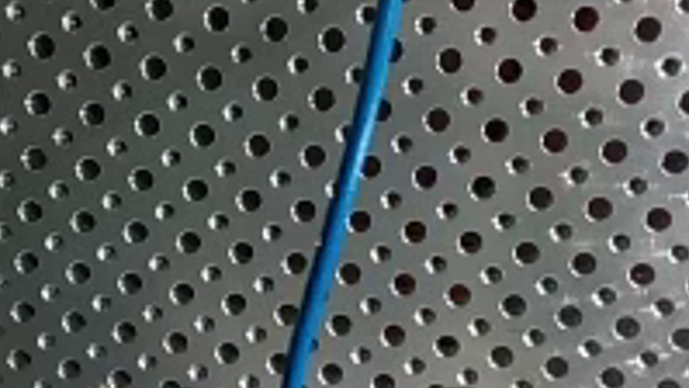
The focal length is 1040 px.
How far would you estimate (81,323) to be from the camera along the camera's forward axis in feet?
1.29

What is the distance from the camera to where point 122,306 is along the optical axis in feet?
1.27

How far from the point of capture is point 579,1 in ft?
1.15

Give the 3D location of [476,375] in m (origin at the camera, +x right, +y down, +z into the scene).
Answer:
(0.049, 0.068, 0.385)

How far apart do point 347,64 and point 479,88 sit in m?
0.04

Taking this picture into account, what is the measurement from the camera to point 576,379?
1.238 ft

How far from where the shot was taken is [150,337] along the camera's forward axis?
1.273ft

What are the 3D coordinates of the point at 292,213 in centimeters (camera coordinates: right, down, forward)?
(-1.9, 0.7, 37.3)

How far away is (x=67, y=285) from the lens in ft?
1.27

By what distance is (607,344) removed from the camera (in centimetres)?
37.4

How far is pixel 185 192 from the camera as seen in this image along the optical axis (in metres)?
0.38

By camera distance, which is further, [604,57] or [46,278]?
[46,278]

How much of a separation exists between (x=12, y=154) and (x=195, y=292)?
8.3cm

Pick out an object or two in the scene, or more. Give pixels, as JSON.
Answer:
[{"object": "blue cable", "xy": [344, 195]}]

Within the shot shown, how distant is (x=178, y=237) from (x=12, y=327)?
77 mm

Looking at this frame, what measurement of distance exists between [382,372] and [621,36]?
142 millimetres

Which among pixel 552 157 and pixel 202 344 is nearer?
pixel 552 157
